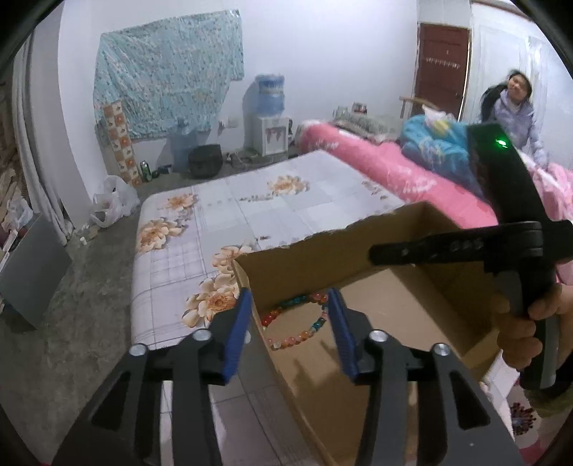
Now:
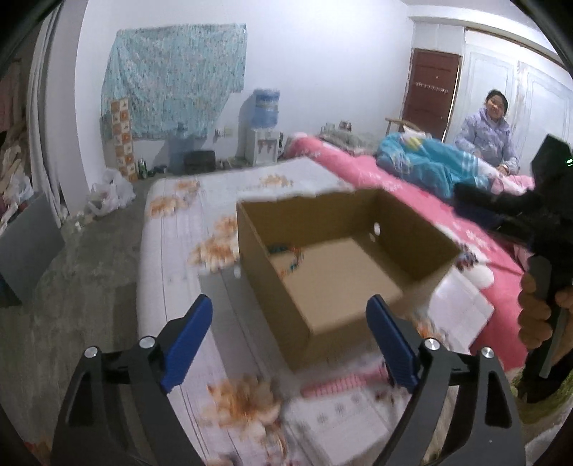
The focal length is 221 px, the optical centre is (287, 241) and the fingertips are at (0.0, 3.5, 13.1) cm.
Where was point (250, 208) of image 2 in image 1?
[249, 264]
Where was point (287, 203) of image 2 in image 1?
[303, 244]
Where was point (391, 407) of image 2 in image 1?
out of view
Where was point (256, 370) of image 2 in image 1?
[276, 463]
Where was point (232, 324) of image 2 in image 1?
[244, 409]
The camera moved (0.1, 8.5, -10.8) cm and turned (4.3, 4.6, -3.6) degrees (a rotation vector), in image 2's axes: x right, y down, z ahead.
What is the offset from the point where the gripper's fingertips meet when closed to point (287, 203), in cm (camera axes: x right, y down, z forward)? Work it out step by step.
Same point in image 1: (303, 244)
Lens distortion: small
Without the rotation = (303, 244) rotated by (-4.3, -4.6, 3.6) degrees = (285, 261)
Parallax in y = 261 − 203 = 58 px
Pixels from centre = 261 − 241 = 20 px
Depth = (focal length × move down − pixels from centre × move ahead) ÷ parallax = (221 × 8.5 − 20 × (-10.8)) ÷ 58 = (1878.5 − (-216)) ÷ 58 = 2094.5 ÷ 58 = 36.1 cm
Right of the camera ≈ 0.0 cm
Down from the camera ≈ -6.4 cm
Offset = (right, down, depth) − fingertips = (0.0, -6.4, 36.1) − (0.0, 3.5, 13.1) = (0.0, -9.9, 23.0) cm
Is that point where the fingertips would close? no
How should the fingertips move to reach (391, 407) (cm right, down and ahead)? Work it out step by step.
Same point in image 1: out of view, so can't triangulate
Depth ≈ 19.7 cm
Right of the camera ≈ 13.1 cm
Down from the camera ≈ 21.0 cm
Offset = (right, down, depth) − fingertips = (13.1, 21.0, 19.7) − (0.0, 3.5, 13.1) = (13.1, 17.5, 6.6) cm
Is that point where the fingertips would close? no
